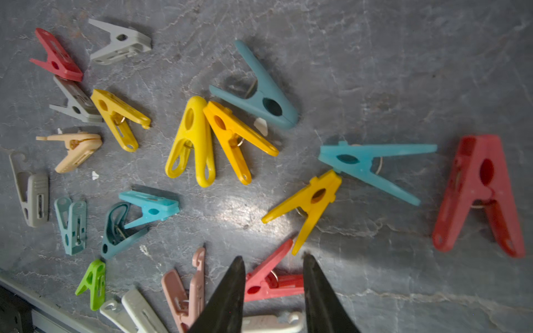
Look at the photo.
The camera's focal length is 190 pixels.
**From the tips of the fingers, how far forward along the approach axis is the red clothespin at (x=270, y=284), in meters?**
0.017 m

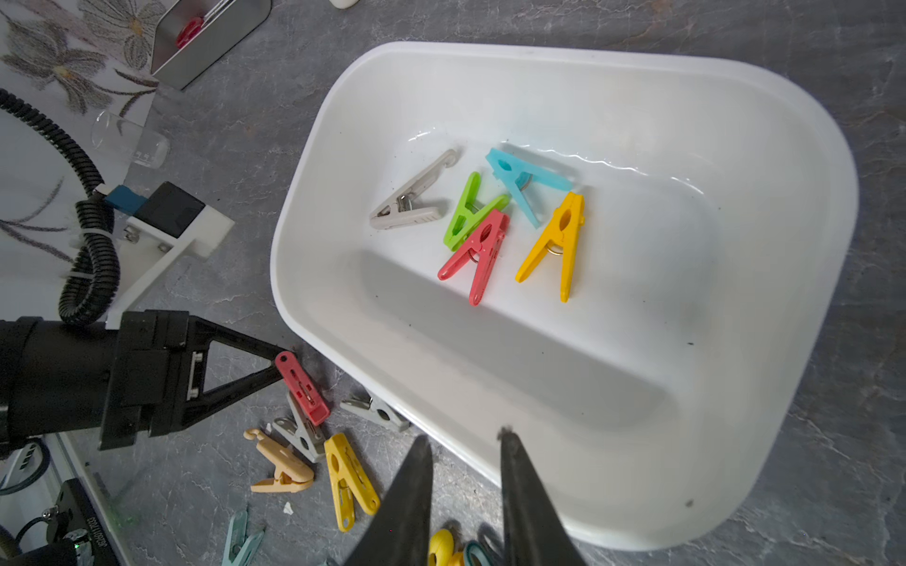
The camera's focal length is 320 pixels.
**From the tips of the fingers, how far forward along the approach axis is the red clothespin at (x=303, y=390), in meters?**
0.116 m

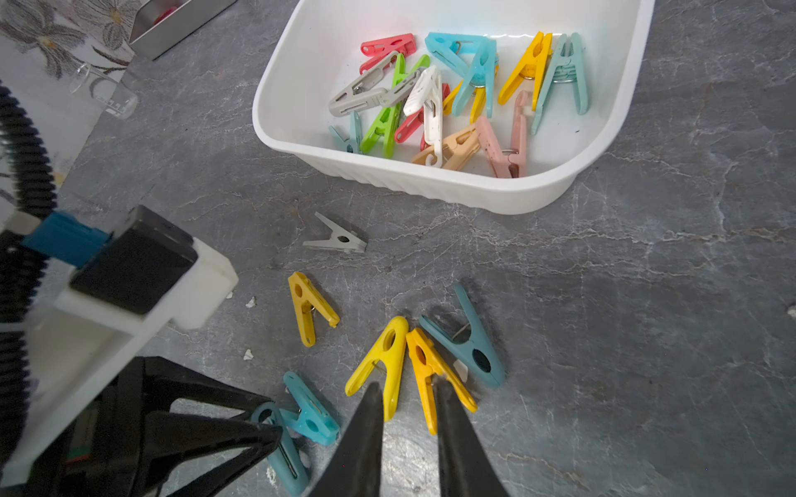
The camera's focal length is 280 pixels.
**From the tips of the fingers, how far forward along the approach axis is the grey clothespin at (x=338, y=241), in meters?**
0.136 m

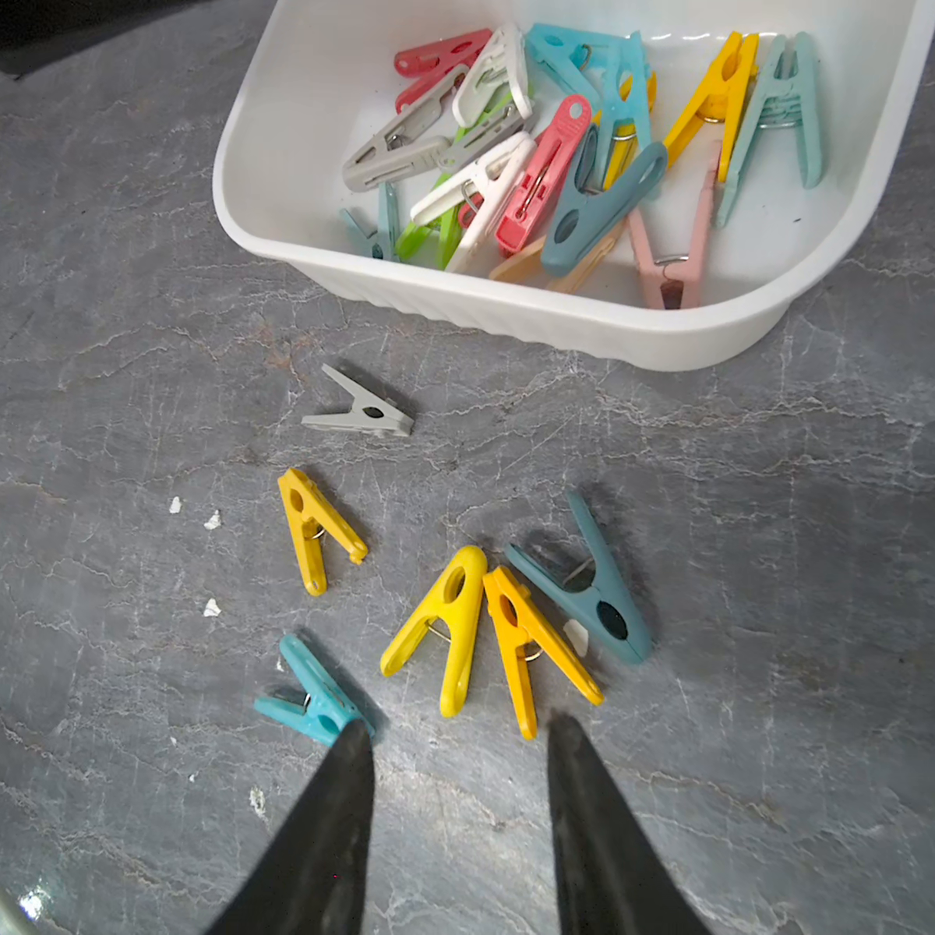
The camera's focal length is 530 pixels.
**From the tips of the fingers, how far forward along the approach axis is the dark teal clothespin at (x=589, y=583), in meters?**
0.094 m

